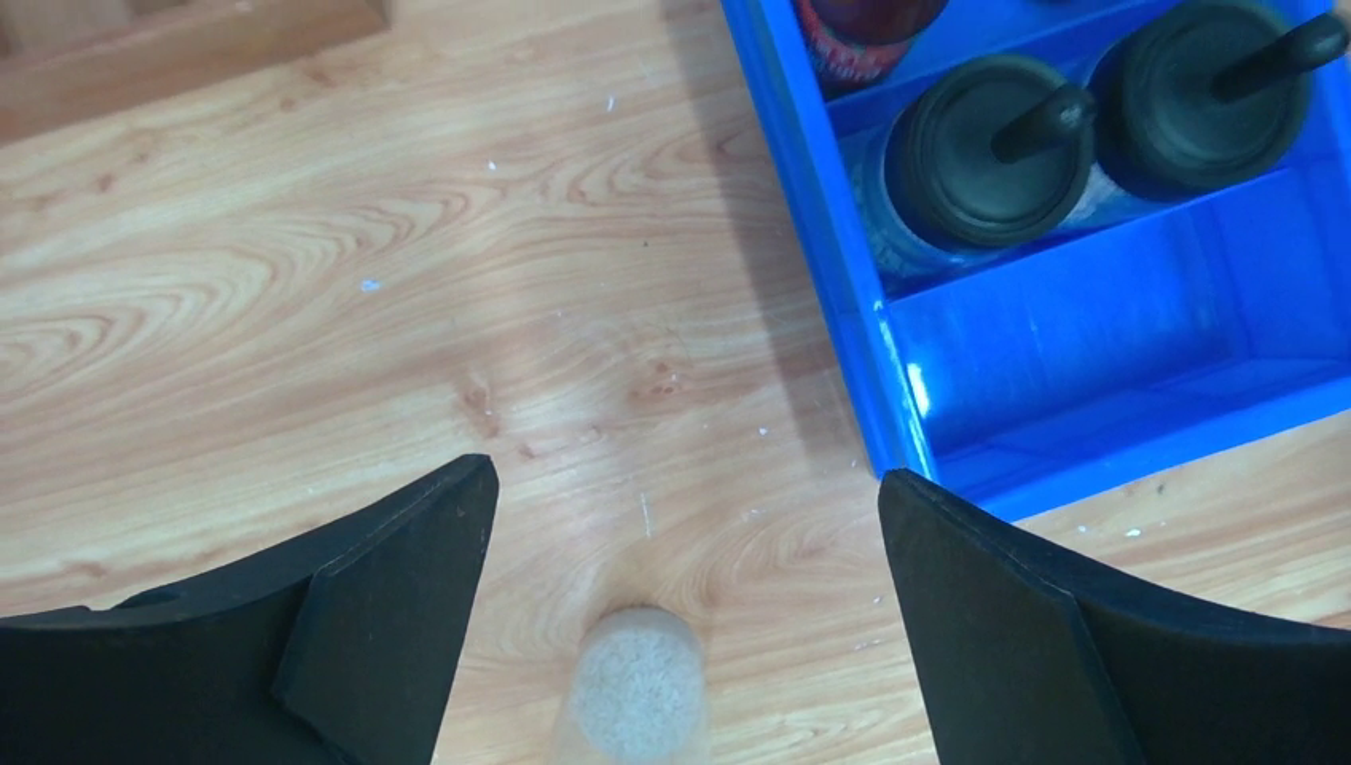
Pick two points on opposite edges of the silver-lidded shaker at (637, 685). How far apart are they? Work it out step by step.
True size ≈ 6.2 cm
Edge pixels: (571, 685), (706, 685)
Size in the image = 706 − 571 = 135 px
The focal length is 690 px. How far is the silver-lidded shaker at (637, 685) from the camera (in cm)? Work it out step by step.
Distance = focal length × true size ÷ size in the image = 690 × 6.2 ÷ 135 = 31.7 cm
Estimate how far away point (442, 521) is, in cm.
11.7
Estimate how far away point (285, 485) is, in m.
0.338
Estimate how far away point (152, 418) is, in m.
0.336
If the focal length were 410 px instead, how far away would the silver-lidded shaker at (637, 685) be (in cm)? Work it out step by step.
Distance = focal length × true size ÷ size in the image = 410 × 6.2 ÷ 135 = 18.8 cm
